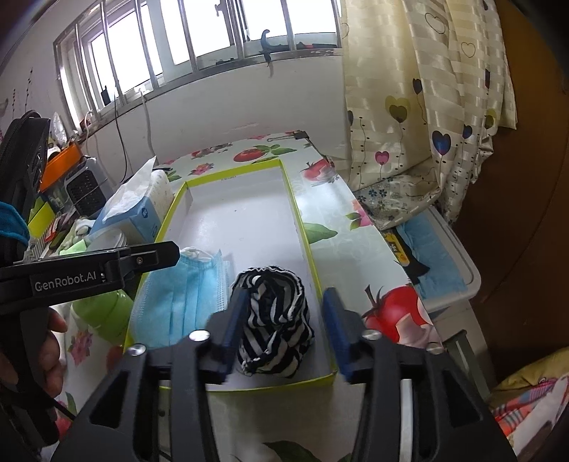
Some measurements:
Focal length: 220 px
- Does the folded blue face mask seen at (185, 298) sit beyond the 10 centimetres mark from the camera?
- Yes
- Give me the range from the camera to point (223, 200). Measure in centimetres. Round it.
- 30 centimetres
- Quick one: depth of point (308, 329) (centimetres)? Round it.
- 12 centimetres
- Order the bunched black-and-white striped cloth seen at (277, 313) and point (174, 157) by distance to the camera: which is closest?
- The bunched black-and-white striped cloth seen at (277, 313)
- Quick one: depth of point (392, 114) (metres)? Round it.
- 0.44 metres
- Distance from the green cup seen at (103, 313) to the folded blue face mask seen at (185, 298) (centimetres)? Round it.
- 8 centimetres
